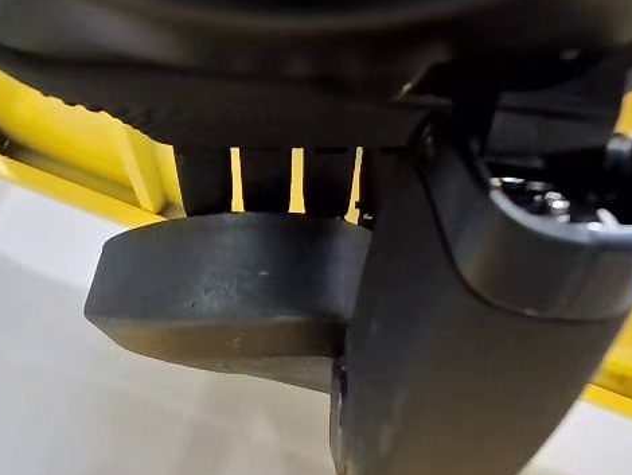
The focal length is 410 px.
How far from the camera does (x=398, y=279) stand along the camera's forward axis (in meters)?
0.073

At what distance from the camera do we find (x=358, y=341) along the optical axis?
0.281ft

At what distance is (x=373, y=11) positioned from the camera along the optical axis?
4.8 cm

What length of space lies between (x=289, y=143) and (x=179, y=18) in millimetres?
28

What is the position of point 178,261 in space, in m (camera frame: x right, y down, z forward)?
(-0.037, 0.006, 0.109)

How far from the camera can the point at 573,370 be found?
6.8cm

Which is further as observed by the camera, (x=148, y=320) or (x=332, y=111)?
(x=148, y=320)

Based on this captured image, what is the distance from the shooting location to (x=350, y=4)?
0.155ft

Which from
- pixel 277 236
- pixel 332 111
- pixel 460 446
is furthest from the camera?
pixel 277 236

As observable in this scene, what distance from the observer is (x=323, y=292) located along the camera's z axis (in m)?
0.099

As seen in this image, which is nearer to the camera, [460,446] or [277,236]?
[460,446]

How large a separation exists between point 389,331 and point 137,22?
63 millimetres

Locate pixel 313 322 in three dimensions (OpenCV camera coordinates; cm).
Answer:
(-0.1, 2.0, 9.7)

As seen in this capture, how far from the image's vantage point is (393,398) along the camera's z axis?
3.06 inches

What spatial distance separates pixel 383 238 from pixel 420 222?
0.010 metres

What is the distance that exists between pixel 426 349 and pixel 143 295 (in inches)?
2.91

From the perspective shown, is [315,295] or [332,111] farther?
[315,295]

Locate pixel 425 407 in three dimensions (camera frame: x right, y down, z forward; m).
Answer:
(0.019, 0.030, 0.076)

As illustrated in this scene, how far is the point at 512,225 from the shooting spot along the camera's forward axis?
0.056 m

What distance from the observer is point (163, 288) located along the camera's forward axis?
0.347ft

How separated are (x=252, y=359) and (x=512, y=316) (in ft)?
0.219

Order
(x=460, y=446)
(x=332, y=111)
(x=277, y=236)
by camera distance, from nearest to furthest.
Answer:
1. (x=332, y=111)
2. (x=460, y=446)
3. (x=277, y=236)

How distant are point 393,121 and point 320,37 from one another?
0.018m
